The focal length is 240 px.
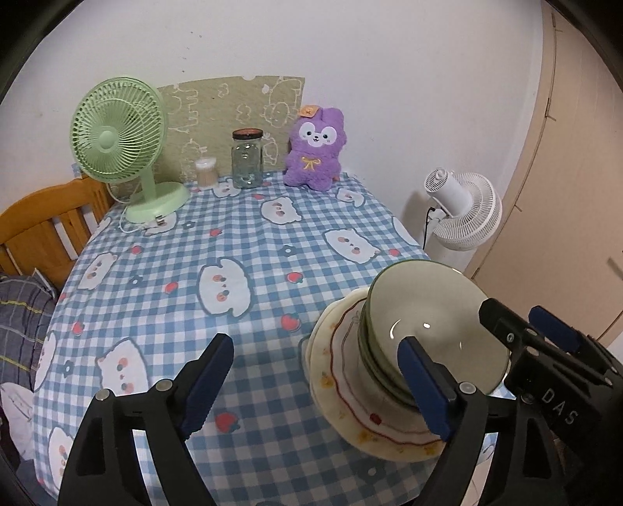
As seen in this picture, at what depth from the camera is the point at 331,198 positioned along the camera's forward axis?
1.701ft

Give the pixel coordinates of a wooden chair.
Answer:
[43, 230]

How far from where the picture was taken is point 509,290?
939 millimetres

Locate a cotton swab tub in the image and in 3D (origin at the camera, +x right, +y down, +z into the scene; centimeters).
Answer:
(206, 171), at (-25.6, -24.0, 49.4)

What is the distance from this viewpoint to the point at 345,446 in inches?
7.48

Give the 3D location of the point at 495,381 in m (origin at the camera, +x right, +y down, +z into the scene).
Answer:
(0.127, 0.076, 0.118)

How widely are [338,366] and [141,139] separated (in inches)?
17.76

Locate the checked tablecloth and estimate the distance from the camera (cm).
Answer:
(234, 241), 39.4 cm

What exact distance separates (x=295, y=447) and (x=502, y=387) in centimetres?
29.1

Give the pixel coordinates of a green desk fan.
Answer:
[121,144]

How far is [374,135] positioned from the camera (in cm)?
61.8

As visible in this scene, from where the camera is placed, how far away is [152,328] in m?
0.255

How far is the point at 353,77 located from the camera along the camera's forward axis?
1.557ft

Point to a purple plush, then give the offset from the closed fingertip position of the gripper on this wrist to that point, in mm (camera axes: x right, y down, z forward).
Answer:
(315,152), offset (4, -315, 379)

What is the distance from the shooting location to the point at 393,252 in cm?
41.9

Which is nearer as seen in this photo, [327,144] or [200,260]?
[200,260]

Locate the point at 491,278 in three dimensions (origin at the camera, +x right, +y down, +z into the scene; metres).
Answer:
(0.978, 0.036, 1.054)

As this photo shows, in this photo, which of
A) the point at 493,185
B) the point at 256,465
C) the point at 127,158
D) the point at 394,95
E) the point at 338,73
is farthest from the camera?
the point at 493,185

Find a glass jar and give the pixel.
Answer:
(247,160)

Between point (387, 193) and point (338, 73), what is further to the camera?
point (387, 193)

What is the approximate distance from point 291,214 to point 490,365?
1.404 ft

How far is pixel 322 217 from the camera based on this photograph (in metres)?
0.476

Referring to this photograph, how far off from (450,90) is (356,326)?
833 mm
